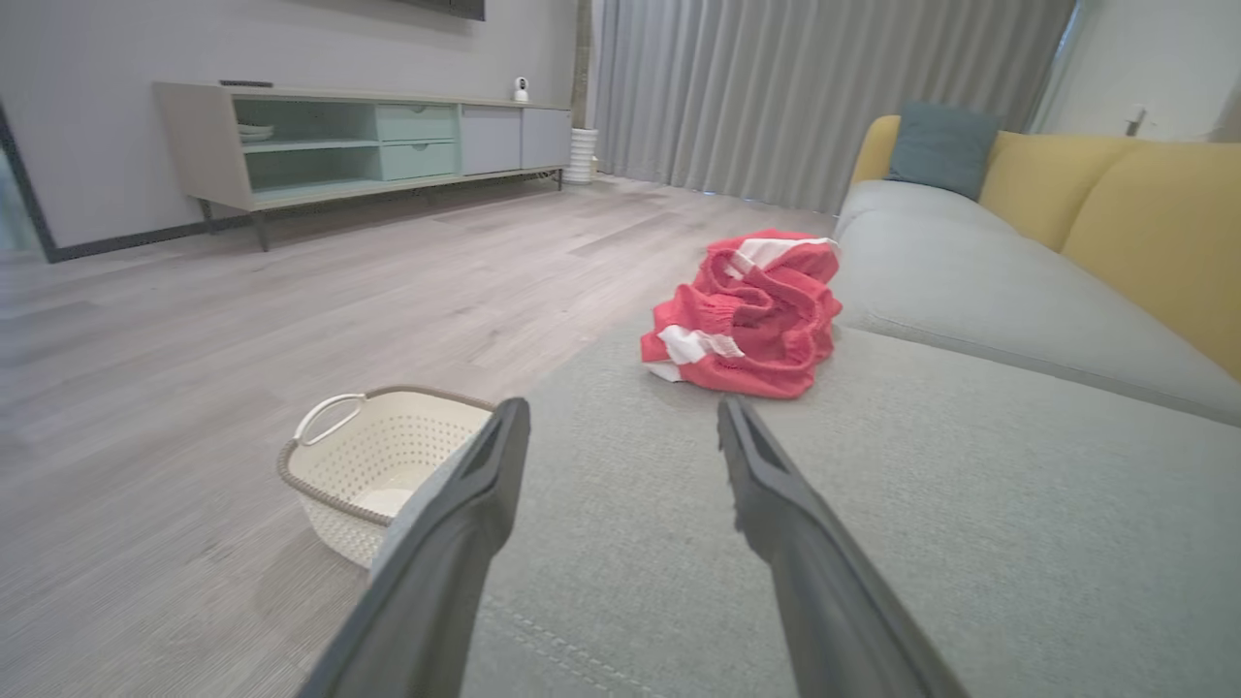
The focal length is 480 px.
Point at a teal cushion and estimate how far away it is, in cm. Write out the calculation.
Pixel: (945, 137)
Opposite edges: (897, 137), (986, 159)
Span in pixels = √((986 - 897)² + (159 - 137)²) = 92 px
Real span ≈ 43.4 cm
Distance from the camera = focal length · real span / span in pixels = 480 · 43.4 / 92 = 226.4 cm
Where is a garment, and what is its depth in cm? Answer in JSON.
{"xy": [769, 294], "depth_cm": 42.2}
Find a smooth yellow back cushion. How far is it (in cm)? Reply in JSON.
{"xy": [1044, 171], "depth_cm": 162.2}
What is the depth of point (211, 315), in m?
1.18
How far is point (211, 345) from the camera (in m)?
1.06
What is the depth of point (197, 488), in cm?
71.5
